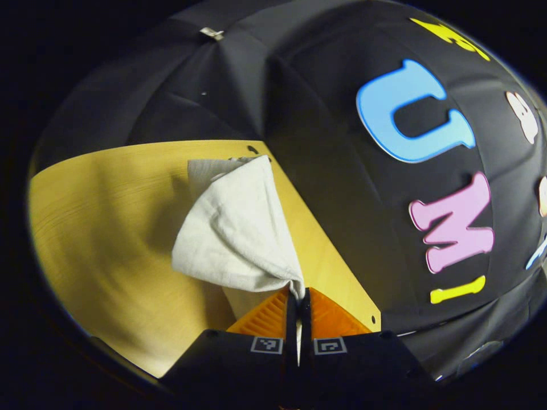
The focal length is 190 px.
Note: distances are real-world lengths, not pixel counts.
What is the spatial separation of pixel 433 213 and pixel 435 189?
0.091m

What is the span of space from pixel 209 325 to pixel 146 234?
168 mm

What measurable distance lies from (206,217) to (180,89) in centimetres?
70.2

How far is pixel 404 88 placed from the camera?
293 millimetres

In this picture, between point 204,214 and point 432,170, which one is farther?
point 432,170

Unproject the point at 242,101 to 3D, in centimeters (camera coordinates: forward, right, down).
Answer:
(57.5, -13.2, -43.9)

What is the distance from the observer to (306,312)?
86 mm

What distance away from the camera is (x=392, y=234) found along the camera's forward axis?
20.10 inches

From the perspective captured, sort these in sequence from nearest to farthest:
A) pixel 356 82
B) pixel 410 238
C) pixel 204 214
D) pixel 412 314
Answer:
pixel 204 214, pixel 356 82, pixel 410 238, pixel 412 314

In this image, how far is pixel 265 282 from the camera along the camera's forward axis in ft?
0.379

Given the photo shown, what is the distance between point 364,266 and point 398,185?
16.40 inches

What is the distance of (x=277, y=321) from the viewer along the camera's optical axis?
7.6 centimetres

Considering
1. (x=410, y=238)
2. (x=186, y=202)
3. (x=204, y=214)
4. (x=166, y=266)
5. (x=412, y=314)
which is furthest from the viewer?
(x=412, y=314)

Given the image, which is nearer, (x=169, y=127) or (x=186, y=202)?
(x=186, y=202)

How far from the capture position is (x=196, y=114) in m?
0.568

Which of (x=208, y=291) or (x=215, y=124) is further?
(x=215, y=124)

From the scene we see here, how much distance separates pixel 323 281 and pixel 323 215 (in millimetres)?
275

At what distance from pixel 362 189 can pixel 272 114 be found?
43.3 cm

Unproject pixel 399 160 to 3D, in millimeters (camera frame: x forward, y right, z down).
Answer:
(404, 345, -144)

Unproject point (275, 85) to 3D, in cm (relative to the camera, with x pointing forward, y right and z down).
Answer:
(51.2, -1.2, -47.7)

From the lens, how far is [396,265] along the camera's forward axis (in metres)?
0.549

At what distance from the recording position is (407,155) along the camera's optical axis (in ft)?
1.251

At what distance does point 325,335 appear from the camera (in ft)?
0.201
